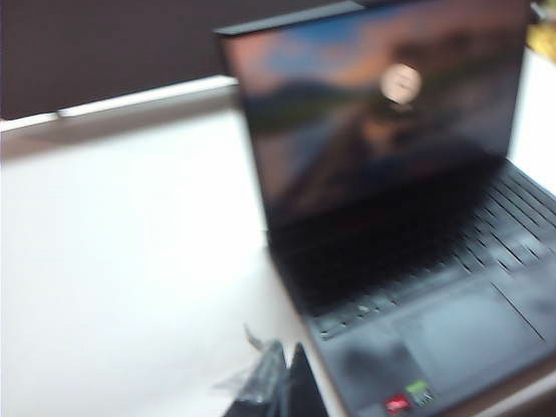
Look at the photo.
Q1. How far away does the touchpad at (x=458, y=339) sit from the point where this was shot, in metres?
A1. 0.431 m

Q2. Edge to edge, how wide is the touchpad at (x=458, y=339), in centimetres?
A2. 7.4 cm

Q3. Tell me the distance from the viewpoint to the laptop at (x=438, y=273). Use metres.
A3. 0.490 m

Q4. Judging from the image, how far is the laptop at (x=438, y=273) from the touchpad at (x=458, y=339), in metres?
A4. 0.077 m

